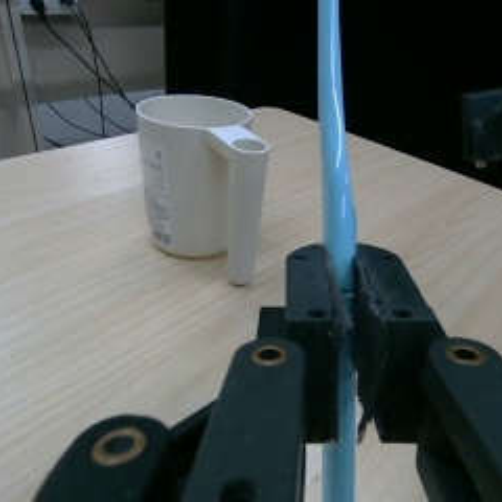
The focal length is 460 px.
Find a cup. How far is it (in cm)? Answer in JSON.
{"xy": [203, 151], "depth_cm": 27.7}
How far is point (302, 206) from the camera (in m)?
0.419
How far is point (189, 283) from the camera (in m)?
0.303
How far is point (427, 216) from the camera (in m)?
0.431
